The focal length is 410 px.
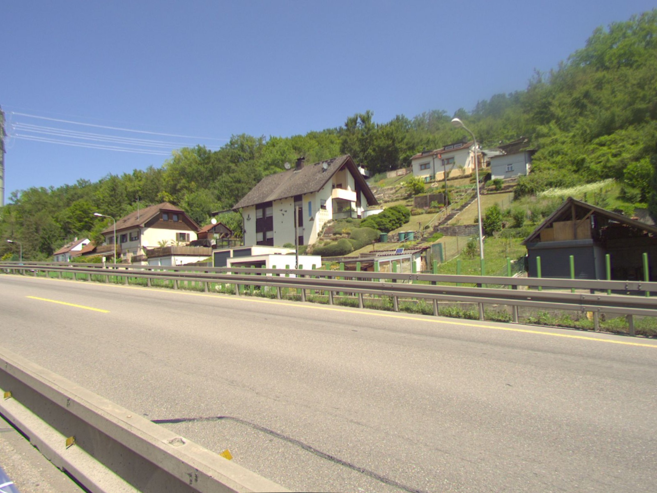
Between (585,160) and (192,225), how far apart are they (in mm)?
49862

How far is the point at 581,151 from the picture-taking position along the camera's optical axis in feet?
148

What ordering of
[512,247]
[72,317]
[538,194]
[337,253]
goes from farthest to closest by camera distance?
1. [538,194]
2. [337,253]
3. [512,247]
4. [72,317]

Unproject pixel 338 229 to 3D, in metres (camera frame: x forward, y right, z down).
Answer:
(42.95, 0.93, -1.71)

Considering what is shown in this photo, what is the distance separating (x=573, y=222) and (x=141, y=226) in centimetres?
4994

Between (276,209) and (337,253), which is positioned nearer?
(337,253)

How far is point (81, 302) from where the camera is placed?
12.2m

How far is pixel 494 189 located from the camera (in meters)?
52.8

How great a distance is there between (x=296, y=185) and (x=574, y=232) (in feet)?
100

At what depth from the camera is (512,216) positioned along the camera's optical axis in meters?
38.4

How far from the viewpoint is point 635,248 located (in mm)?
25092

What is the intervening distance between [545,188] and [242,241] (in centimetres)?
3402

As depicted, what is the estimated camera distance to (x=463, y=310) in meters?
10.2

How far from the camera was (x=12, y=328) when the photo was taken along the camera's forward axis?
7887 mm

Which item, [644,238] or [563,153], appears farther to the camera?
[563,153]

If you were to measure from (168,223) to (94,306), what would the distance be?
165 feet

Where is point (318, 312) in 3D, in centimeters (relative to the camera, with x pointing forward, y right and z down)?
(997, -27, 155)

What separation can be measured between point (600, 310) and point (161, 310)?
9385 mm

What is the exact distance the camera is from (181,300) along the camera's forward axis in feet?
41.8

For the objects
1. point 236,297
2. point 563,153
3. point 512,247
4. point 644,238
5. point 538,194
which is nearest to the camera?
point 236,297

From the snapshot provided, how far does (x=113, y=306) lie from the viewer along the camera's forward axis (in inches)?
438

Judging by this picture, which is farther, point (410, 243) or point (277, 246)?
point (277, 246)

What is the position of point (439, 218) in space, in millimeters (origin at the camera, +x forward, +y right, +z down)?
(44952, 11756, -2871)
